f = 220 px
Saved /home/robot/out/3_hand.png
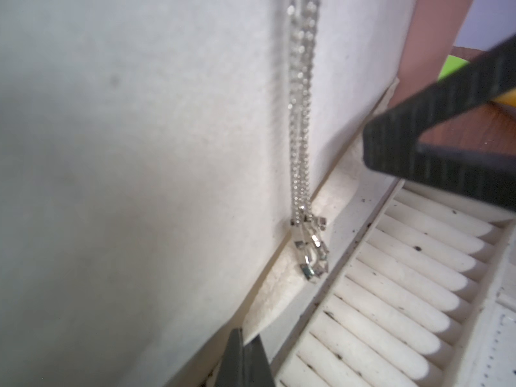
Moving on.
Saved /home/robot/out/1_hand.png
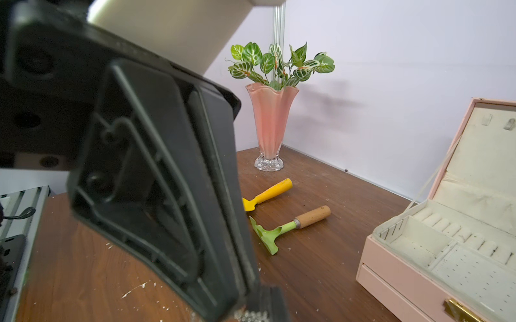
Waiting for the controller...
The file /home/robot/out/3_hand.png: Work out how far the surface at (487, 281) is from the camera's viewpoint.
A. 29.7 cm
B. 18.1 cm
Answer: B.
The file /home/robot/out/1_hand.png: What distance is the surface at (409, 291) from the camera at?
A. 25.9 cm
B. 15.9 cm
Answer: A.
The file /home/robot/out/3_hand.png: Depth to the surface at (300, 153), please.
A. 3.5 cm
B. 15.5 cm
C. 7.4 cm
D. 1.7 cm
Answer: C.
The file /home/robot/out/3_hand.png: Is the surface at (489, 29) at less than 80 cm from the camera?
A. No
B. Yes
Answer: B.
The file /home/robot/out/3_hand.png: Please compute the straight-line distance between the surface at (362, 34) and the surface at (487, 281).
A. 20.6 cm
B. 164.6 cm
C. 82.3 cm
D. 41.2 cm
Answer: A.
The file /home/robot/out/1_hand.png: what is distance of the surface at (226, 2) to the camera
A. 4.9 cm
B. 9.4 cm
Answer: B.
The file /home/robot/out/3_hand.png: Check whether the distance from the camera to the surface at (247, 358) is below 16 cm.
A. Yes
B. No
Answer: A.
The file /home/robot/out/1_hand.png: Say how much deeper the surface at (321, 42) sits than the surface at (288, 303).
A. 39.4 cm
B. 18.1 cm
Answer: A.
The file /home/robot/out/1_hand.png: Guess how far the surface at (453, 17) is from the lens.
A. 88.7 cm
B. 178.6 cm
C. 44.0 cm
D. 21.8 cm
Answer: C.
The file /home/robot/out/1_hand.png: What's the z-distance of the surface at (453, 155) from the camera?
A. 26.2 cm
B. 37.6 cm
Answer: B.
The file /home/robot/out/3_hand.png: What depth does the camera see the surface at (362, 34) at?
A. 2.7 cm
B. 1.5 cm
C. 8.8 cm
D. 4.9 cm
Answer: C.
